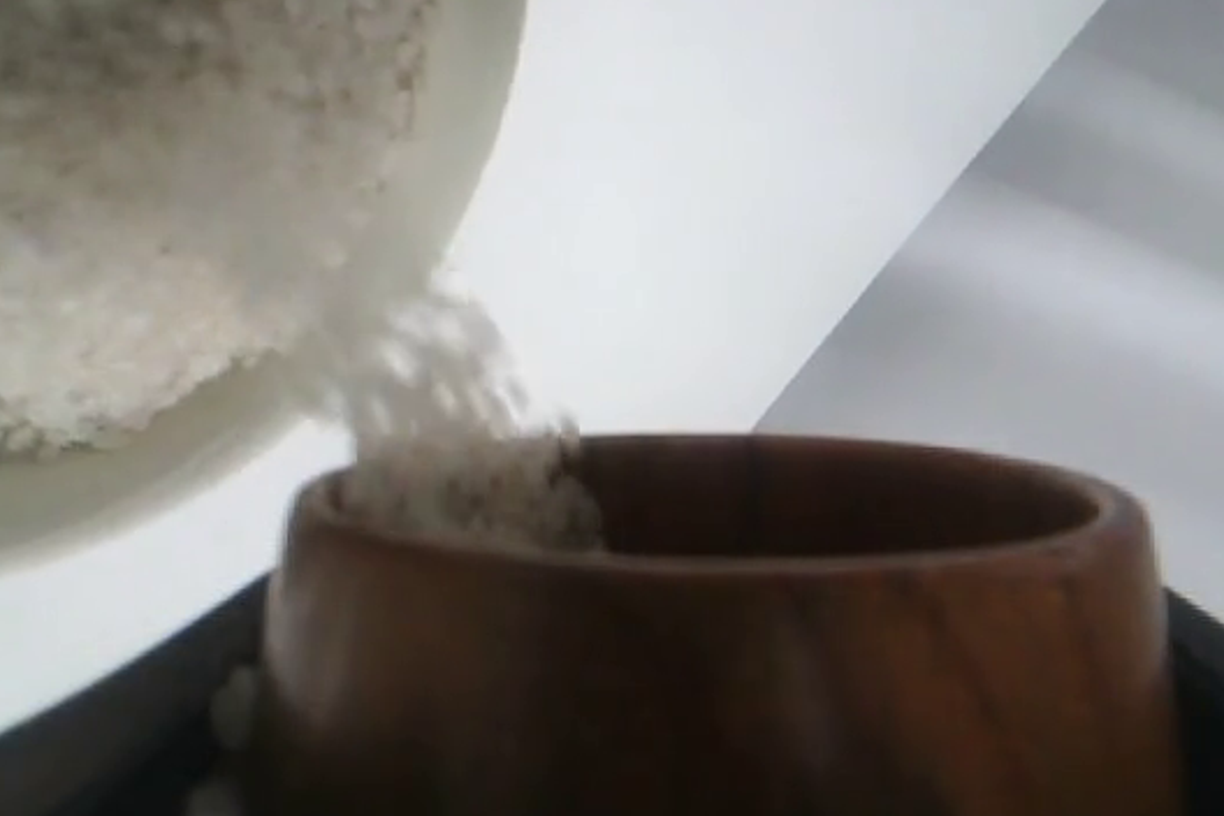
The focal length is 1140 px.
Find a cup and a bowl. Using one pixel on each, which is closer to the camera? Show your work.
Cup: pixel (715, 701), depth ≈ 6.8 cm
Bowl: pixel (430, 147), depth ≈ 17.9 cm
Compare the depths: 6.8 < 17.9
Closer: cup
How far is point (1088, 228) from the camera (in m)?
0.679
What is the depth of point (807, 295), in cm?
50.9
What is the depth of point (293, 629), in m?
0.084
